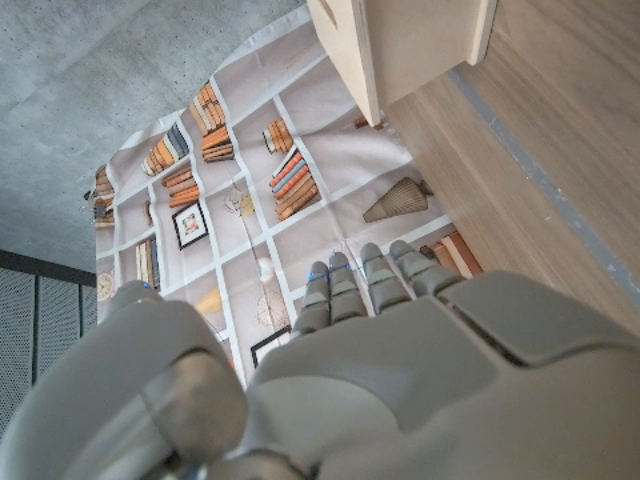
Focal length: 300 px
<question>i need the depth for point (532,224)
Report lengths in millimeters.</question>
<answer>324 millimeters</answer>
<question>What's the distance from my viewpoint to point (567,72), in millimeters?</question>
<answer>208 millimeters</answer>
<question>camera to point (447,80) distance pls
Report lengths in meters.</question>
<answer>0.356 meters</answer>
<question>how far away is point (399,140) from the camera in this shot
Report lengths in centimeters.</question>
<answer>63.8 centimeters</answer>
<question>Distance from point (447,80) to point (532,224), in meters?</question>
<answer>0.175 meters</answer>
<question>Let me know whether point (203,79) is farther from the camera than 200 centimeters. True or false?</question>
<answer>False</answer>
